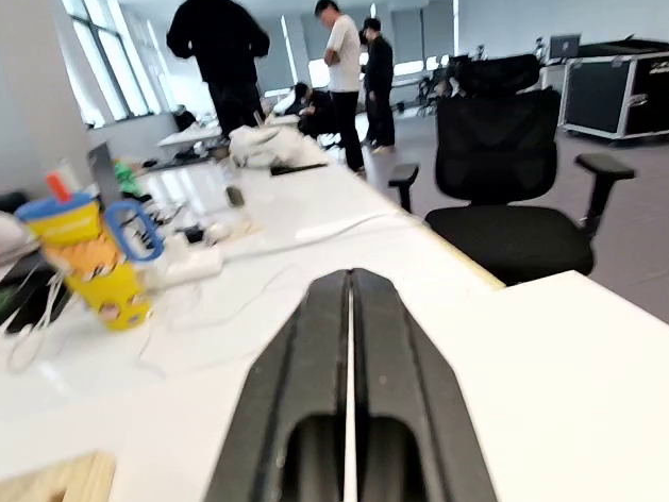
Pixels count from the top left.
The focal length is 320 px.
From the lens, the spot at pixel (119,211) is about 47.2 cm away.
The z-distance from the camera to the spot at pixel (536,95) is 132.2 cm.
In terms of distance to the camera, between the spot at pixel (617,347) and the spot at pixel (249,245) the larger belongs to the spot at pixel (249,245).
